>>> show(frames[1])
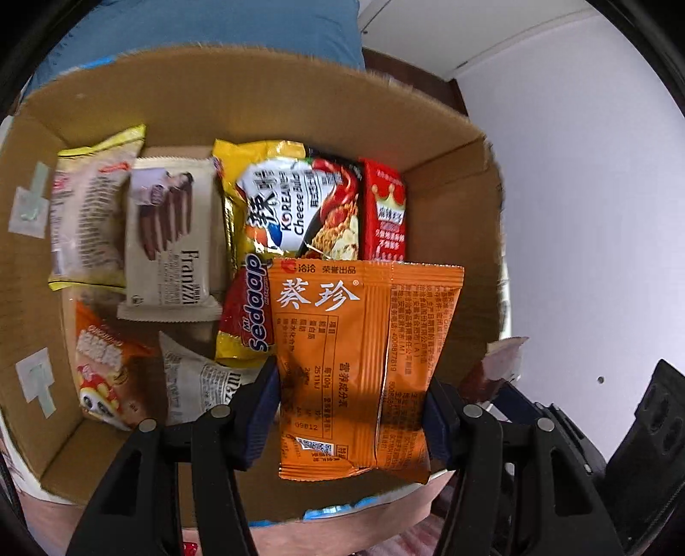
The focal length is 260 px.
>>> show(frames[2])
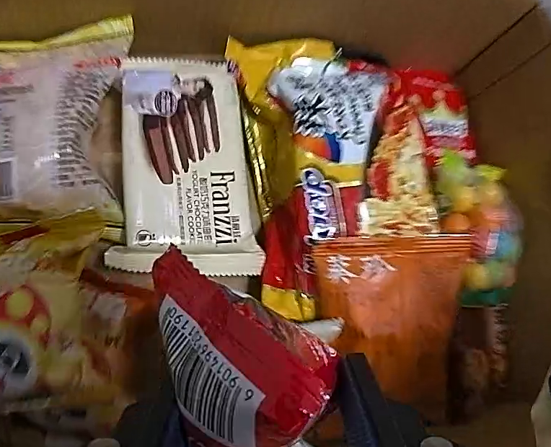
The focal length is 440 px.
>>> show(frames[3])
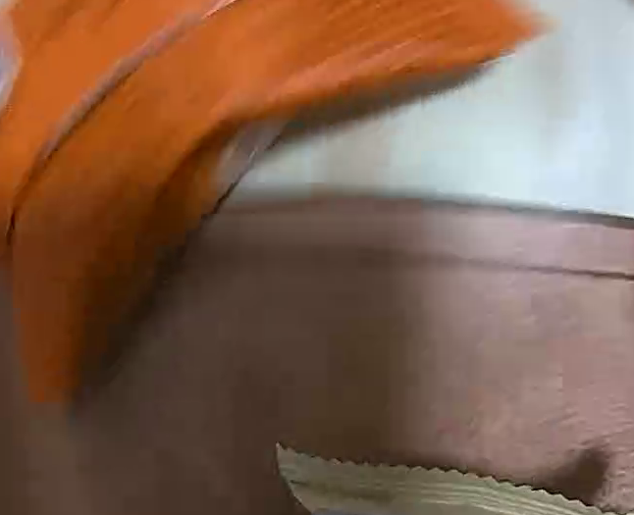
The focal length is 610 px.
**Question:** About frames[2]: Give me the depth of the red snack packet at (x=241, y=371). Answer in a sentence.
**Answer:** Along the camera's viewing axis, the red snack packet at (x=241, y=371) is 9.1 cm out.

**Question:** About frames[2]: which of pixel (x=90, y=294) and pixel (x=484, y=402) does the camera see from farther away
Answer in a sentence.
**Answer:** Of the pair pixel (x=90, y=294) and pixel (x=484, y=402), the one farther out is pixel (x=484, y=402).

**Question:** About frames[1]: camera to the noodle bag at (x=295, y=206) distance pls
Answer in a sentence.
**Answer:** The noodle bag at (x=295, y=206) has a depth from the camera of 15.1 cm.

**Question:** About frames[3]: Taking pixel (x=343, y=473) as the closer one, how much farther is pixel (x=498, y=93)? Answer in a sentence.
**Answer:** Seen from the camera, pixel (x=498, y=93) lies further off than pixel (x=343, y=473) by about 3.6 cm.

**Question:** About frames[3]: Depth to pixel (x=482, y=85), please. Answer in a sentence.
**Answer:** Looking through the camera, pixel (x=482, y=85) is about 12.4 cm away.

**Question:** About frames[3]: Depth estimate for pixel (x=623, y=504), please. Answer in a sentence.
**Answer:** Measured from the camera, pixel (x=623, y=504) is 11.2 cm away.

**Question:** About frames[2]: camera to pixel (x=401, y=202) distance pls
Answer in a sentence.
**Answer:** The range from the camera to pixel (x=401, y=202) is 21.3 cm.

